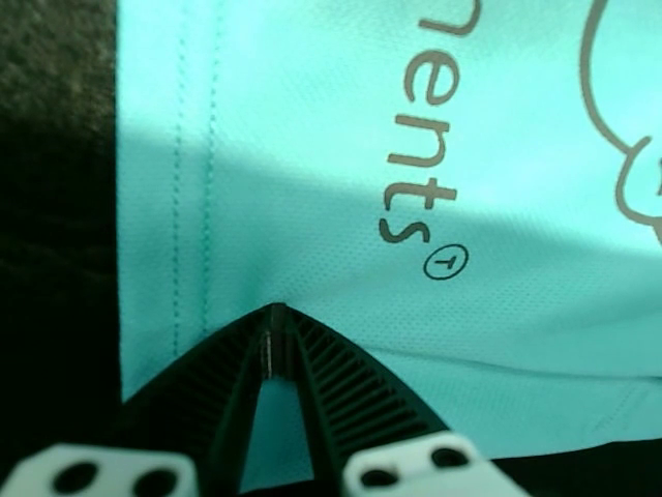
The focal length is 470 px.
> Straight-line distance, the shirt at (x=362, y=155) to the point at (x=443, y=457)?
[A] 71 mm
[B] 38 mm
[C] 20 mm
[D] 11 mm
A
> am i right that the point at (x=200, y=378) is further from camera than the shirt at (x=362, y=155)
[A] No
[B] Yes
A
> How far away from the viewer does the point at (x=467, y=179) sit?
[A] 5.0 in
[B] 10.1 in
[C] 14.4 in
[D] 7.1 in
A
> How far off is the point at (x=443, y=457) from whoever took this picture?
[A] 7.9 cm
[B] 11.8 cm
A
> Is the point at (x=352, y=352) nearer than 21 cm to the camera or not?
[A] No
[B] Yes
B
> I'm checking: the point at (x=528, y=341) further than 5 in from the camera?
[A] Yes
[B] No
A
